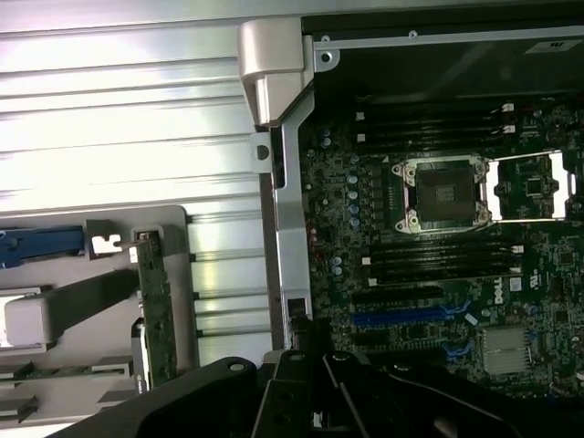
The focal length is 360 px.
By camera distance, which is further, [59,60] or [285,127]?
[59,60]

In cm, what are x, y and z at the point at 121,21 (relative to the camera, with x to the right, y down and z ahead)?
(-17.2, -20.6, 36.2)

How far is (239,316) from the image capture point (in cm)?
37.2

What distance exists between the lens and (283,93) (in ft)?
0.668

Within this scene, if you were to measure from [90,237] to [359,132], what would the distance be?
0.886 feet

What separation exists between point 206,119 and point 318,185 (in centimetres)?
13.4

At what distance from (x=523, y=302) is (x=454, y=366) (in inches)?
3.72

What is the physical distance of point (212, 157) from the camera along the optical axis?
367 mm

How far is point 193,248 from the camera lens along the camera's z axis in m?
0.370

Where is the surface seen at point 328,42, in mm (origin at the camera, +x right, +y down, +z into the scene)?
(21, -102, 201)

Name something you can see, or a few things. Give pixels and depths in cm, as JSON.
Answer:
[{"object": "gpu", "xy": [156, 310], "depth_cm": 31.1}]

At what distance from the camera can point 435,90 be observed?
0.328 meters

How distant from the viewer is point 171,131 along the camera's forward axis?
0.366 m

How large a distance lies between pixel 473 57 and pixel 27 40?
417 millimetres

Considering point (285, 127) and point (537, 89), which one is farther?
point (537, 89)

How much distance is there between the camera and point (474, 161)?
1.156 ft

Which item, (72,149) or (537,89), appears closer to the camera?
(537,89)

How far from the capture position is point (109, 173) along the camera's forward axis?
0.368 meters
